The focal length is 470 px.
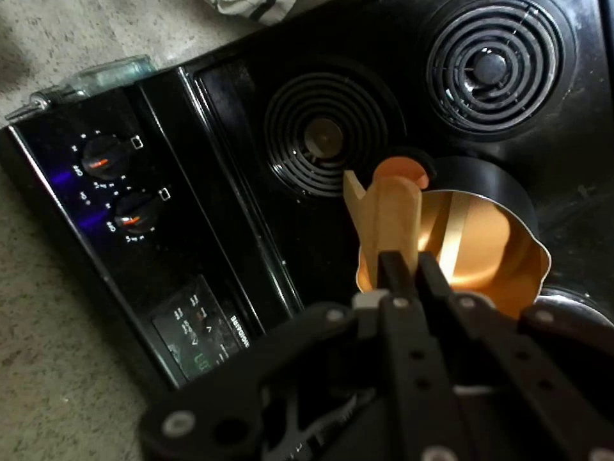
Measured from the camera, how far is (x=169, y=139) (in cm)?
66.4

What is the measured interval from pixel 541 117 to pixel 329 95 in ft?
0.90

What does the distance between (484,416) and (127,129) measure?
1.873ft

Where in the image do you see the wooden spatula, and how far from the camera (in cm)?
[396,218], 16.6 cm

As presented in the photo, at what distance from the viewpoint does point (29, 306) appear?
56.7cm

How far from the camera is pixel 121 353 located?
2.194 feet

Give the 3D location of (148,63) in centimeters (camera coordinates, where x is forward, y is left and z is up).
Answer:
(76.9, 25.7, 27.0)

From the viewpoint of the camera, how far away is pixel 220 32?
27.89 inches

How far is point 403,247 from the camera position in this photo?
16.2 cm

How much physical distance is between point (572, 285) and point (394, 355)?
67.8cm

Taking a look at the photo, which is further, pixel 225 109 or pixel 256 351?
pixel 225 109

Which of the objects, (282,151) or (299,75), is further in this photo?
(282,151)

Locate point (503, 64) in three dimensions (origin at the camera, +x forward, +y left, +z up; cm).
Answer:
(55.6, -23.5, 19.8)

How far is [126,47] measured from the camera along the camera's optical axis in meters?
0.77

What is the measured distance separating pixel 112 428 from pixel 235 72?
52.3 centimetres

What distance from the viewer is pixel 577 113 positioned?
56.0 cm

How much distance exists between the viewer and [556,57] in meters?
0.54

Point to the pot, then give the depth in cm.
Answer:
(489, 180), 55.9 cm

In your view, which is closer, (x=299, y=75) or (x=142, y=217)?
(x=142, y=217)
